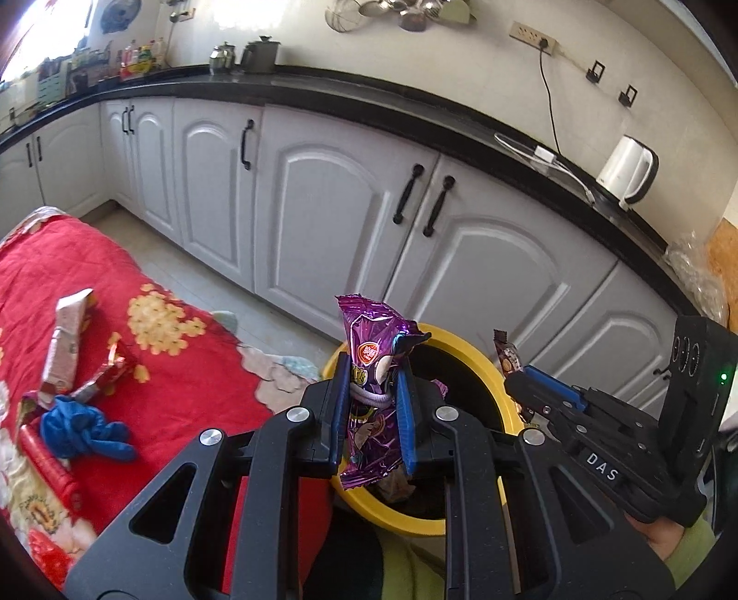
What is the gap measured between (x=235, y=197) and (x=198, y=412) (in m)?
0.643

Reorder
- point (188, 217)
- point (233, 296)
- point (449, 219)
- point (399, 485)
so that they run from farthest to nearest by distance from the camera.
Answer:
point (233, 296) > point (188, 217) > point (449, 219) > point (399, 485)

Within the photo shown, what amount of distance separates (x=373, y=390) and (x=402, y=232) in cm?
48.1

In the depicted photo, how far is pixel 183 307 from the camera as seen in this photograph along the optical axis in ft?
0.784

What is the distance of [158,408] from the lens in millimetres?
172

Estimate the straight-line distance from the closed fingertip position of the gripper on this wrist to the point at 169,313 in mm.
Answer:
212

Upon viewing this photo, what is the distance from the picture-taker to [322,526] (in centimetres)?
18.6

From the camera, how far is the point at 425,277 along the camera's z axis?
1.932ft

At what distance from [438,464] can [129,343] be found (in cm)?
27.7

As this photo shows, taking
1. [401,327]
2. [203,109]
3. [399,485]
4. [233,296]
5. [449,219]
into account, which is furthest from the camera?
[233,296]

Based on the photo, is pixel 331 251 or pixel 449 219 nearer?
pixel 449 219

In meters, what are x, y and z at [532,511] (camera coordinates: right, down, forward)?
(0.038, 0.051, 0.043)

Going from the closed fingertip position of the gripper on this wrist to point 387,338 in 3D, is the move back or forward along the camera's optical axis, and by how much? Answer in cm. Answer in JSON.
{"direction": "back", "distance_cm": 2.6}

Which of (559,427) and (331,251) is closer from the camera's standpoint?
(559,427)

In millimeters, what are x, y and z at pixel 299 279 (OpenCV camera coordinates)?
(-188, -41, 752)

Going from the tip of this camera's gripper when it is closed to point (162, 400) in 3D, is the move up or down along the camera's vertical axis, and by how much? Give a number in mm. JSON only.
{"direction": "down", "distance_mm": 53}

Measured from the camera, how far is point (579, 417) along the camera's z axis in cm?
11.4

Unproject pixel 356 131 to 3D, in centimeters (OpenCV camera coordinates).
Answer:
(-2.3, -29.8, 46.2)

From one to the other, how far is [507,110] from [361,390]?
3.322 ft

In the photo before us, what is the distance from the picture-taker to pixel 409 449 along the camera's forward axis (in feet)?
0.220

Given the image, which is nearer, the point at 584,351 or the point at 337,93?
the point at 337,93

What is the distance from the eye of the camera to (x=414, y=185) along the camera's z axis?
0.482 meters

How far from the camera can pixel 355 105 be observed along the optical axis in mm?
413

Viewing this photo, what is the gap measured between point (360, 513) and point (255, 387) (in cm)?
14.7

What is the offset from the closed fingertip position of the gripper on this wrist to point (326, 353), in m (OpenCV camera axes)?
(-0.135, 0.156, 0.767)

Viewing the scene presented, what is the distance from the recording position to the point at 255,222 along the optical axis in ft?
2.280

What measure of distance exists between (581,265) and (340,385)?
1.747ft
